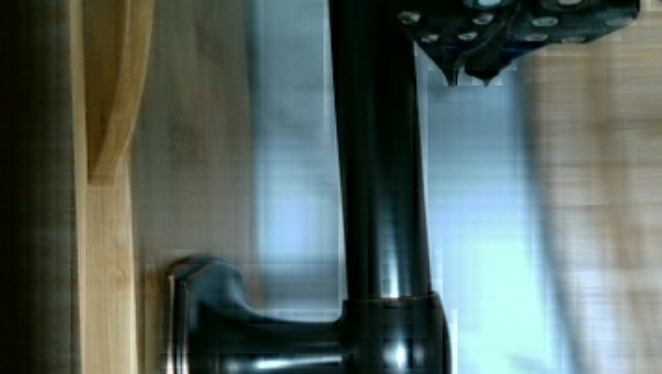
Could you estimate how far pixel 538,246 is from the camera?
approx. 8.9 in

how far is it pixel 525,257 to pixel 482,343
approx. 1.5 in

How far back from the lens is pixel 495,261?
approx. 9.0 in

